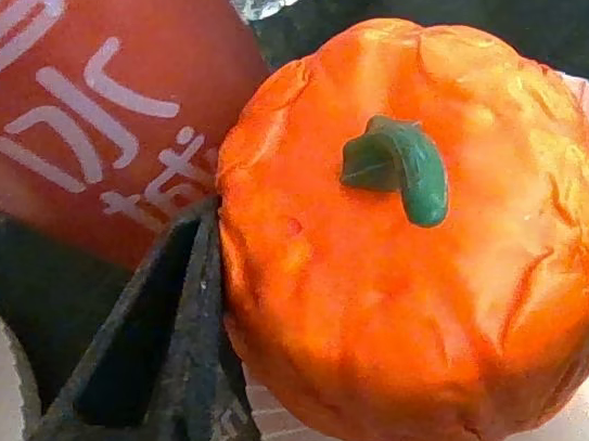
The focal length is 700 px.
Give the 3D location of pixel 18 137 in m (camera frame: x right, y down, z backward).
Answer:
(-0.040, -0.012, -0.107)

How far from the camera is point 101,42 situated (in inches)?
4.04

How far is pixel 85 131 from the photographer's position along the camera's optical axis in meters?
0.112

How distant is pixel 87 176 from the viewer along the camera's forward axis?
0.395ft

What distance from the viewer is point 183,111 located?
0.402 feet

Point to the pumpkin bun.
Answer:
(410, 249)

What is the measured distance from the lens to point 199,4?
4.69 inches

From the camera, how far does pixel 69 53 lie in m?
0.100

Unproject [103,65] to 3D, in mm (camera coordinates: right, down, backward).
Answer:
(-27, -22, -105)

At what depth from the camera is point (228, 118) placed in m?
0.134

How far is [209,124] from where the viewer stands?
130mm

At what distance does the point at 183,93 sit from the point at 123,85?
13 millimetres
